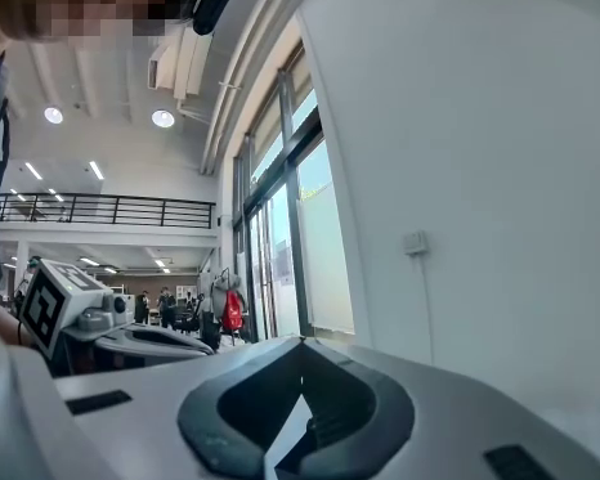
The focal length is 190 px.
1. How far is the spot at (x=388, y=212) from me, looking through this camera?
Looks like 2.6 ft.
2. I wonder if the spot at (x=189, y=294) is further away from the camera than the spot at (x=340, y=116). Return a boolean.
True
3. Depth to the spot at (x=429, y=292), please.
Approximately 2.0 ft.
4. Say the depth of the spot at (x=228, y=258).
About 13.3 ft from the camera.
5. closest to cam between the spot at (x=231, y=80) and the spot at (x=308, y=131)?
The spot at (x=308, y=131) is closest.
